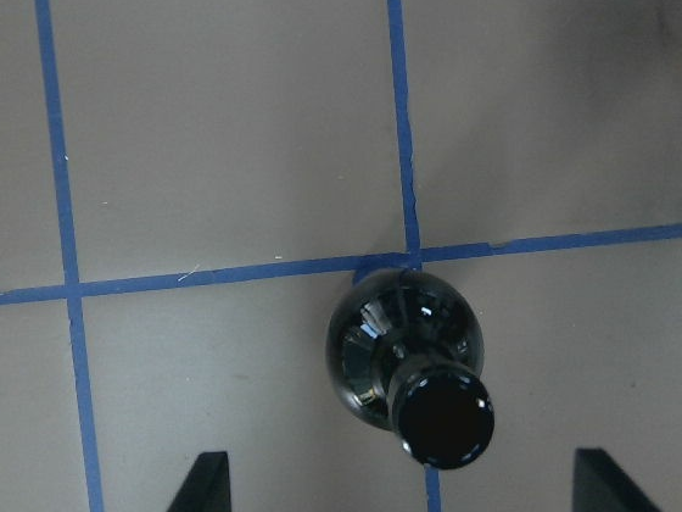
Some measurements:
Say how far the point at (313,104) is from the point at (331,123). Use mm. Tell me briefly.
Answer:
Somewhere around 19 millimeters.
Say how far the point at (301,435) is from the point at (359,27). Use mm. Tell me briefly.
Answer:
Somewhere around 293 millimeters.
Say how far the point at (608,496) is from the point at (314,287). Use mm. Tell me briefly.
Answer:
Somewhere around 290 millimeters.
Need the camera-distance difference: the point at (314,287) minus the point at (608,496). Use mm. Answer in a sentence.
Answer:
It's 278 millimeters deeper.
From the camera, how far is the point at (313,104)? Use mm. Tell me briefly.
Answer:
Maybe 397 millimeters.
